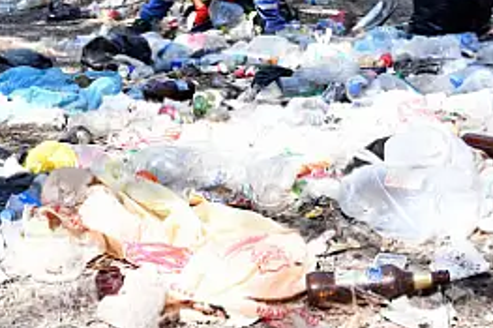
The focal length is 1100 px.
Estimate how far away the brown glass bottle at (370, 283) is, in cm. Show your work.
Opposite edges: (306, 290), (450, 276)
True size ≈ 36.1 cm
Size in the image = sqrt((450 - 306)^2 + (290 - 276)^2) = 145 px
Distance = focal length * true size / size in the image = 1100 * 36.1 / 145 = 273.9 cm
